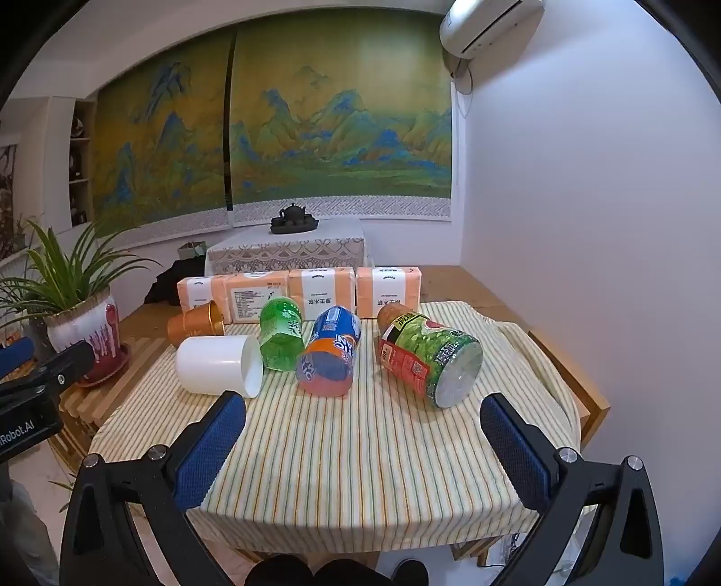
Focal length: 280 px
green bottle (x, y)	x=282, y=336
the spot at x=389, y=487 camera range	206 millimetres.
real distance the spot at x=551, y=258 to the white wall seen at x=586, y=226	239 millimetres.
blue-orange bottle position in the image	x=331, y=356
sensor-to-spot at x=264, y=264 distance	1123 millimetres.
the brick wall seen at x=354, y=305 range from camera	Not in this picture.
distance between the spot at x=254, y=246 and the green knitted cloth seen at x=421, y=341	Not in frame.
